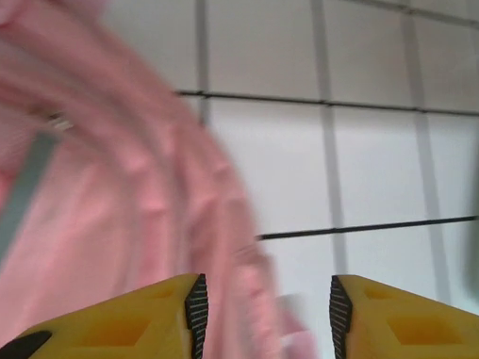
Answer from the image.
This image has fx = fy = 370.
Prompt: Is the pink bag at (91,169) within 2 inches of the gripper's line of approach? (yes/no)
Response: no

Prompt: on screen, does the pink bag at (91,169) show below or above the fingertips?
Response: above

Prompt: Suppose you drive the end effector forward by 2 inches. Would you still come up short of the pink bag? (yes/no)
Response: yes

